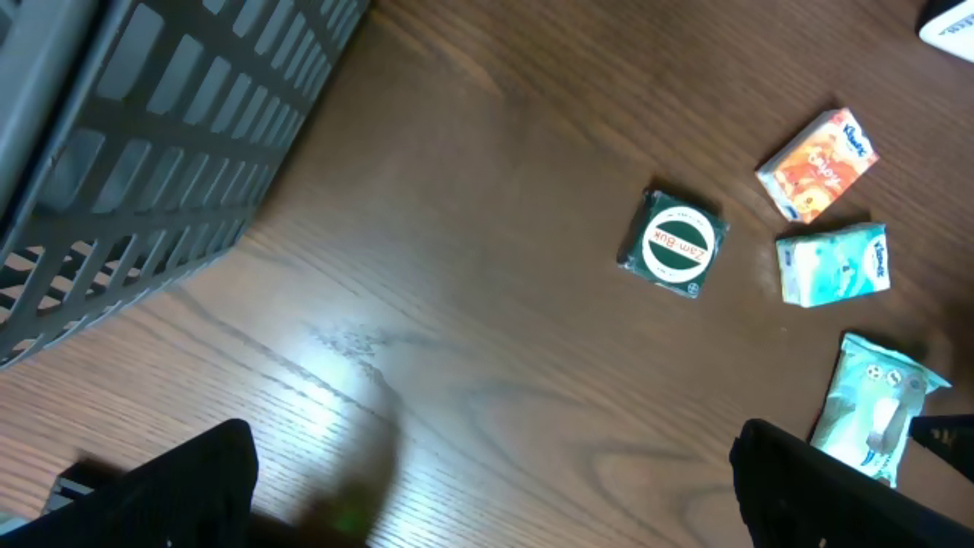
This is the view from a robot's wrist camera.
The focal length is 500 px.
the green packet at (674, 245) forward distance from tips along the gripper's axis: 10.4 inches
the green packet at (674, 245) L/R of the jaws: Right
